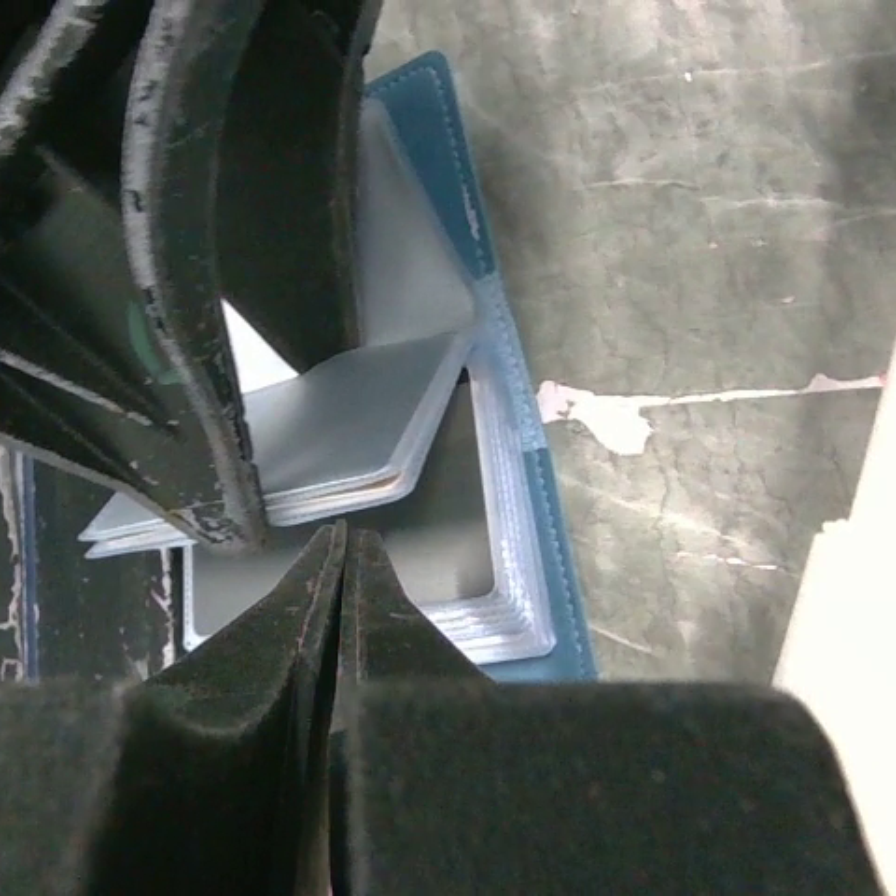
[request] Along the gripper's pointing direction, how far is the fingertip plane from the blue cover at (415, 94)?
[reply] Close to 0.113 m.
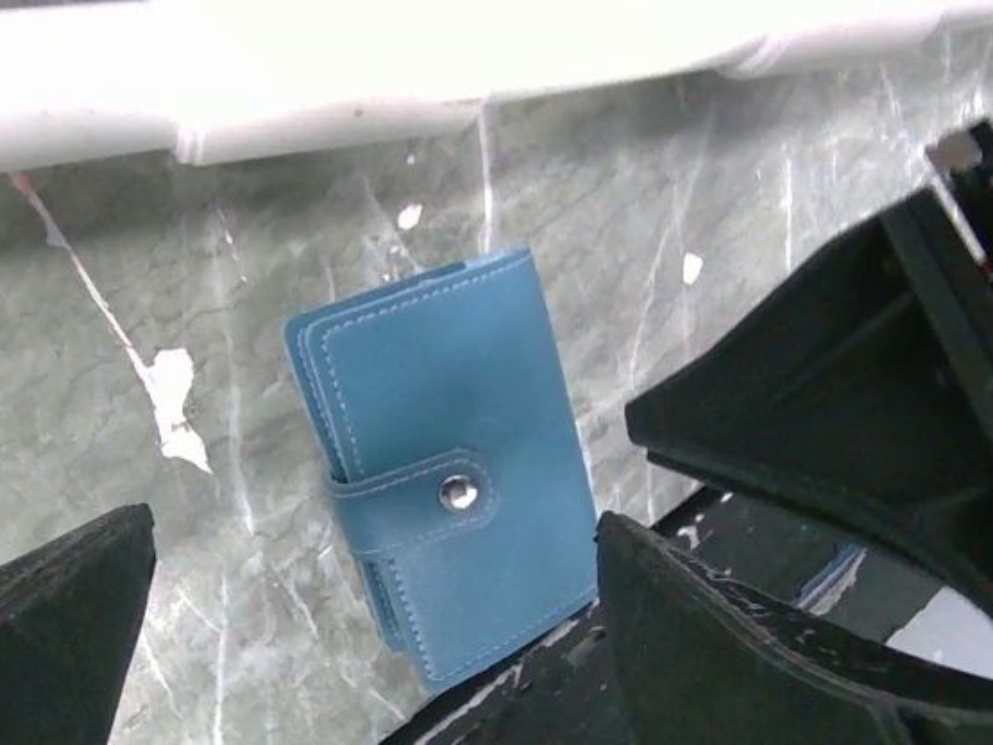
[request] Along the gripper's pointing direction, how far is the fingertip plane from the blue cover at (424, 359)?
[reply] Close to 0.056 m.
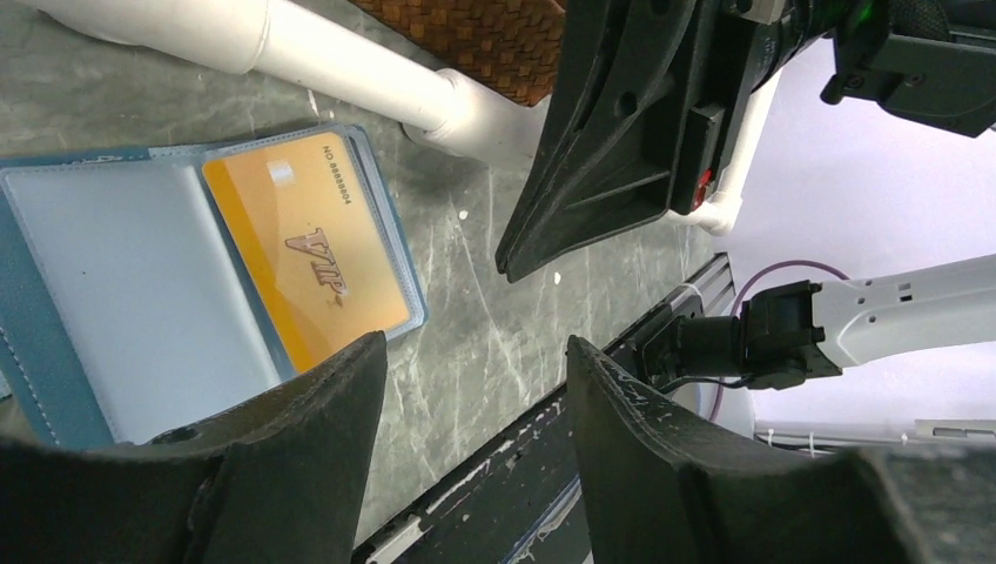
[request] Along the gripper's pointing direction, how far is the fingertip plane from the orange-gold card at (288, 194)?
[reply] Close to 0.070 m.
